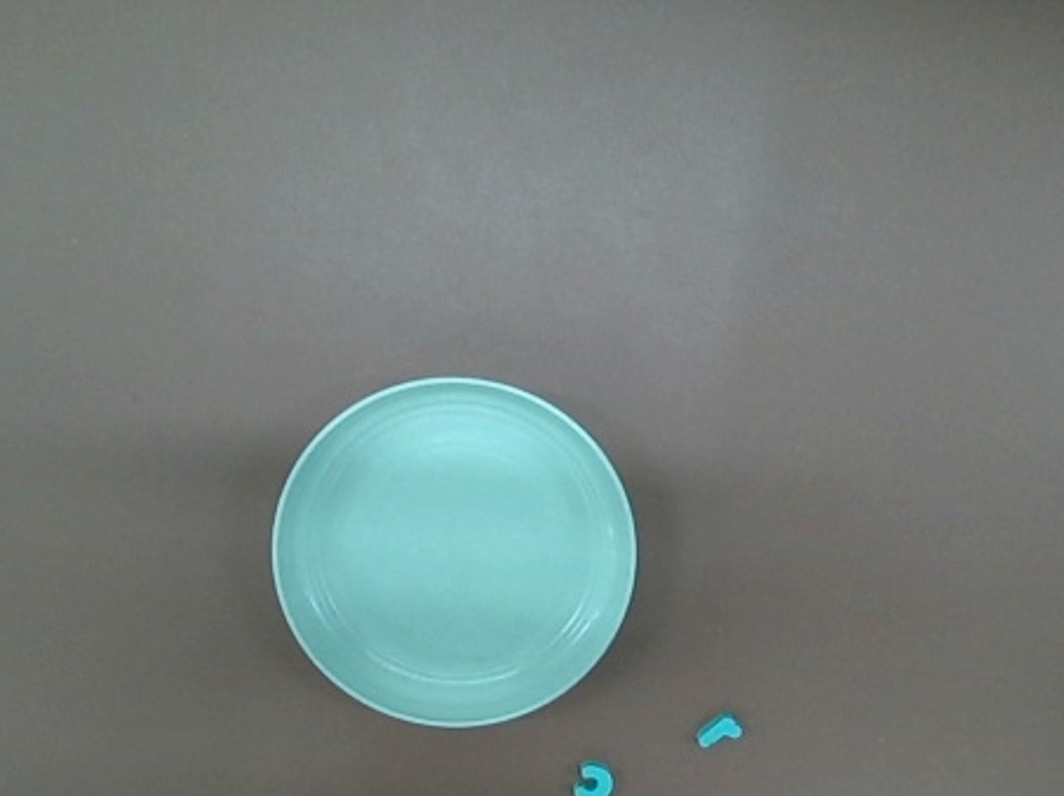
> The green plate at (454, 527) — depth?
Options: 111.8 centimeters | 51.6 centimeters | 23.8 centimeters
51.6 centimeters
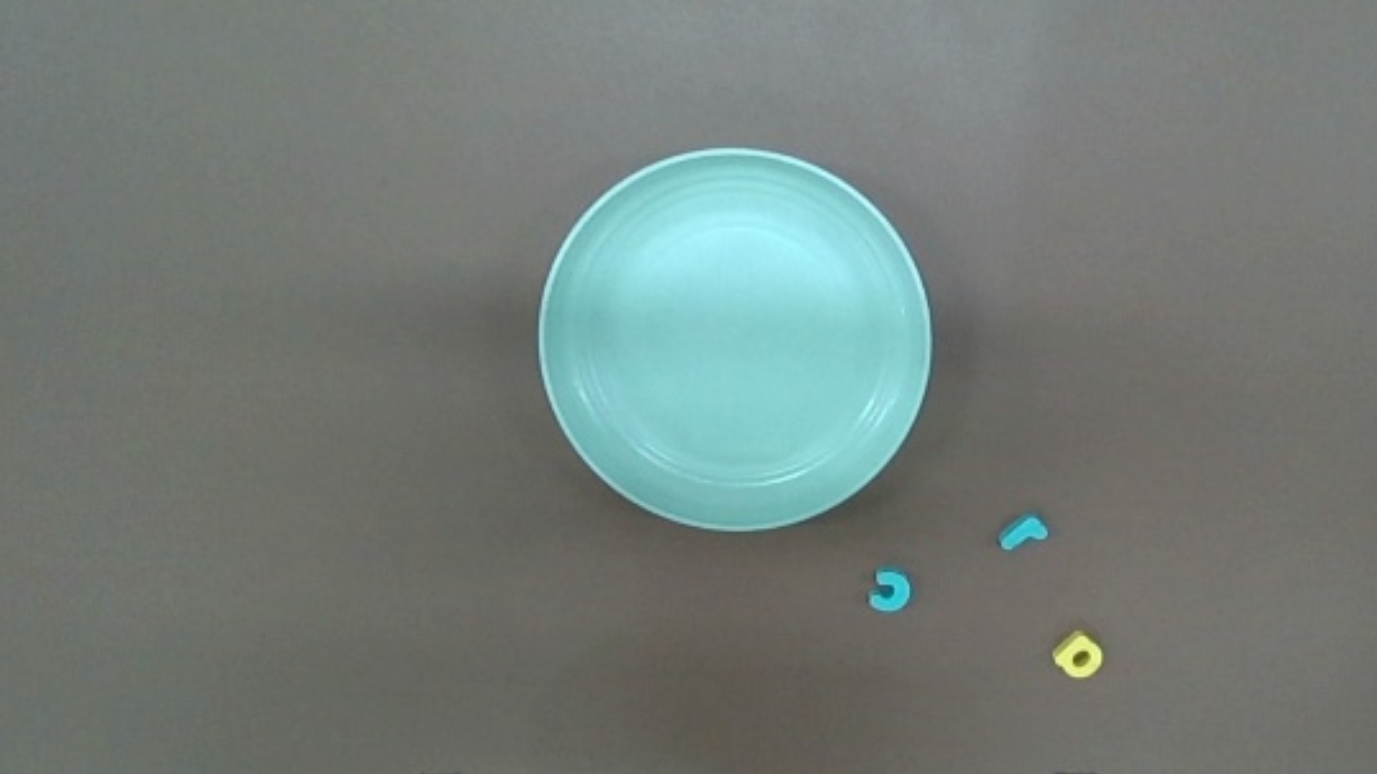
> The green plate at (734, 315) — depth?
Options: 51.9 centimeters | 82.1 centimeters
51.9 centimeters
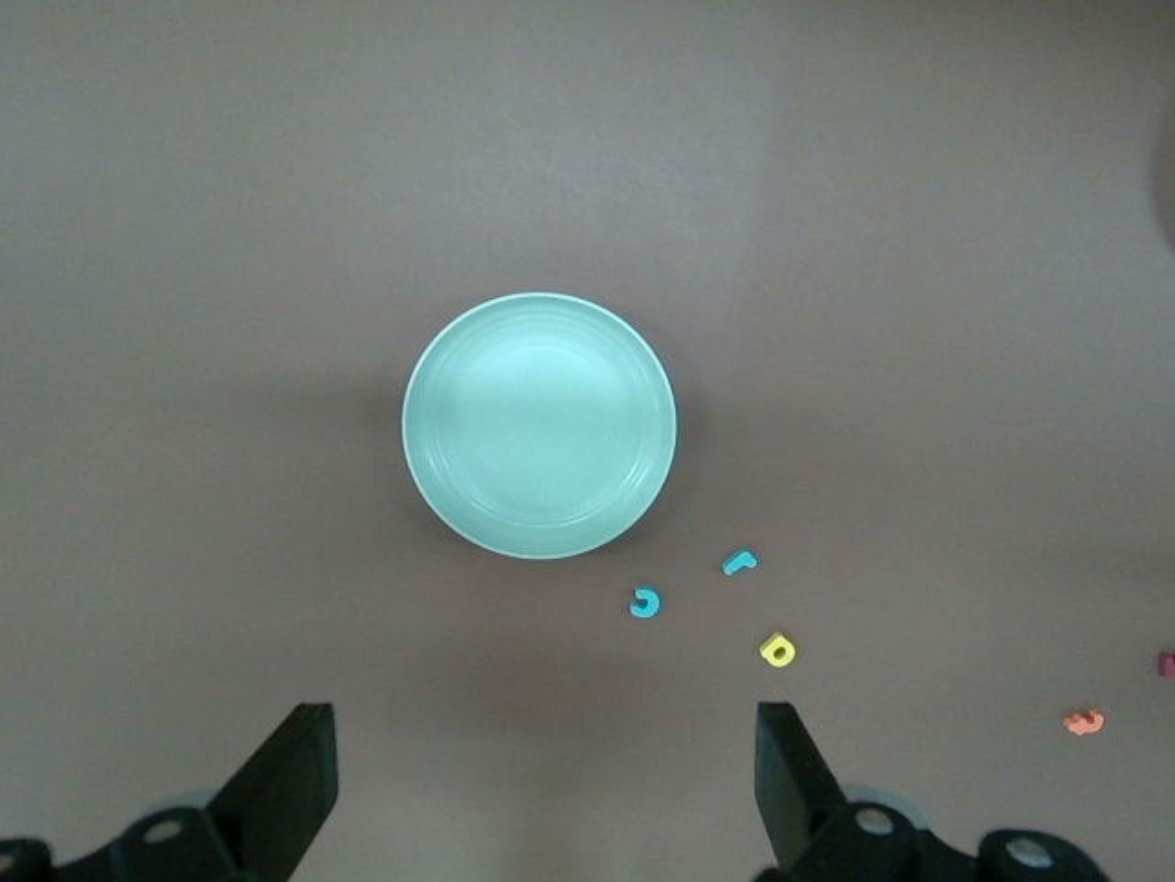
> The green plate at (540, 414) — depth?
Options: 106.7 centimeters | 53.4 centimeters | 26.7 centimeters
53.4 centimeters
